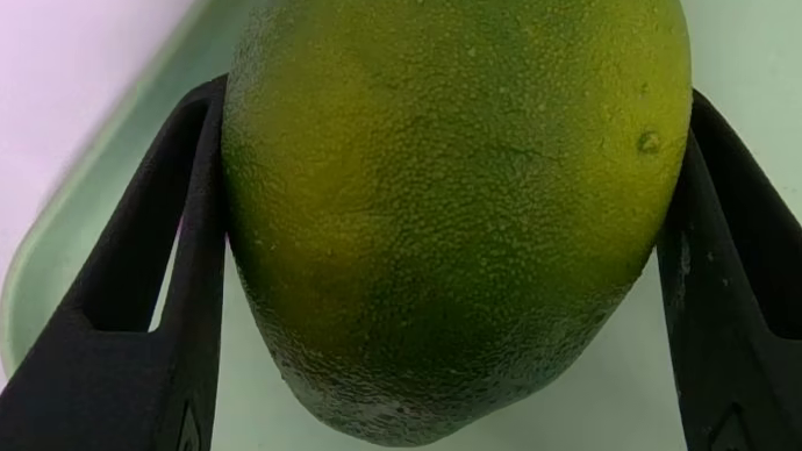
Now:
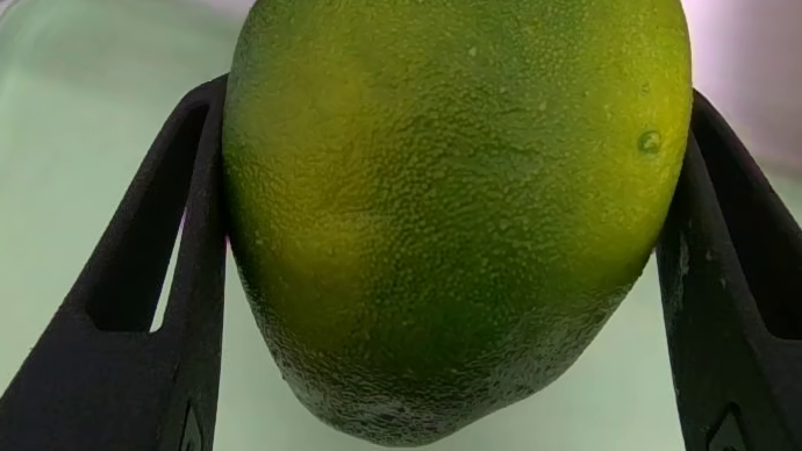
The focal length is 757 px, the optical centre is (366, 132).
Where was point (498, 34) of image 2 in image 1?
moved
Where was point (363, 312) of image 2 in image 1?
on the gripper
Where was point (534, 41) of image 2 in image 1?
moved
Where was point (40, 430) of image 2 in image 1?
on the gripper
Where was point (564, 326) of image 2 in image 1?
on the gripper
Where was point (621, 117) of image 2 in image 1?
moved
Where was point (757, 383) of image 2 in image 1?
on the gripper
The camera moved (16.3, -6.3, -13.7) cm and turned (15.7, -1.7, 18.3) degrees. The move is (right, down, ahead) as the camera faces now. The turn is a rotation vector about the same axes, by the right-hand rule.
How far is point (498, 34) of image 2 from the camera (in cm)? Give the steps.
In image 1: it moved, so can't triangulate
Estimated depth ≈ 8.4 cm
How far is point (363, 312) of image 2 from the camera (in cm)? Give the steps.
In image 1: it moves with the camera, so can't triangulate
Estimated depth ≈ 9.1 cm
